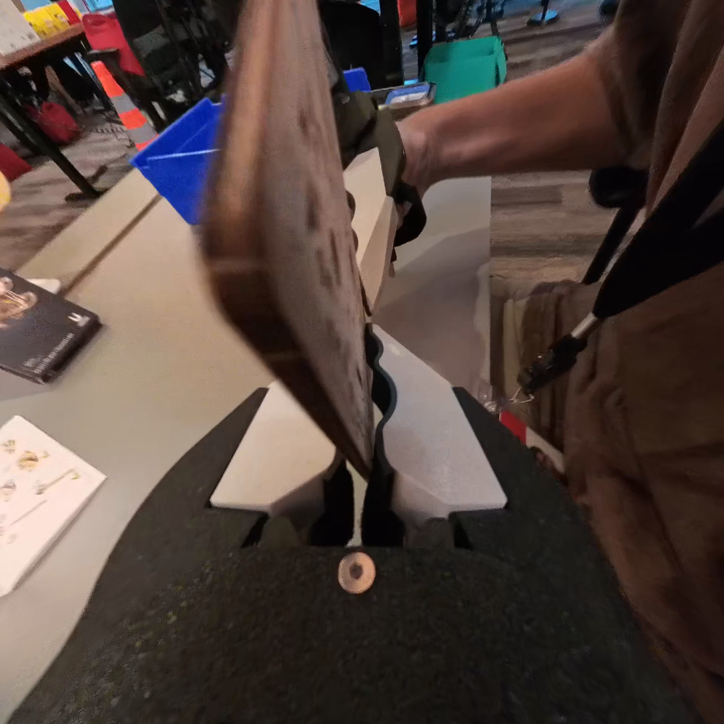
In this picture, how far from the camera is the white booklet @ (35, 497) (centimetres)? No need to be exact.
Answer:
roughly 26 centimetres
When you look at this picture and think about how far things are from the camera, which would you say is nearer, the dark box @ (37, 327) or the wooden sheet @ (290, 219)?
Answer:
the wooden sheet
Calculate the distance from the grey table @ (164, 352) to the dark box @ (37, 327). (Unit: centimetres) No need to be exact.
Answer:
roughly 14 centimetres
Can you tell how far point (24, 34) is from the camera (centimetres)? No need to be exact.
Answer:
roughly 174 centimetres
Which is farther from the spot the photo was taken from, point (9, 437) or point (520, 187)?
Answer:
point (520, 187)
